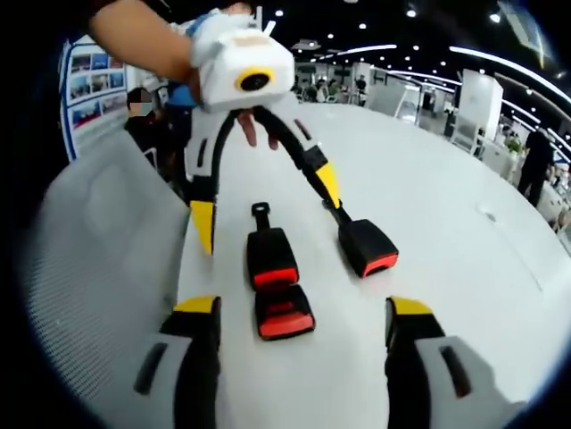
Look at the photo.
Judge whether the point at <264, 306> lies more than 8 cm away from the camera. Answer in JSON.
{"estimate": true}
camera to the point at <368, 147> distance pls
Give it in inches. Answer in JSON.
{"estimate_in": 20.6}
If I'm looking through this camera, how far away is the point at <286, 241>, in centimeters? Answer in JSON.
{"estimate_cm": 20.8}
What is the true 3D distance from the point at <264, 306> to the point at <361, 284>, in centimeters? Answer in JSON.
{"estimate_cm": 10.8}
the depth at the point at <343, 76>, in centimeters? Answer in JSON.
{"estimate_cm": 454.3}
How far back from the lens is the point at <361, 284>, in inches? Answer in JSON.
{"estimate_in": 7.4}
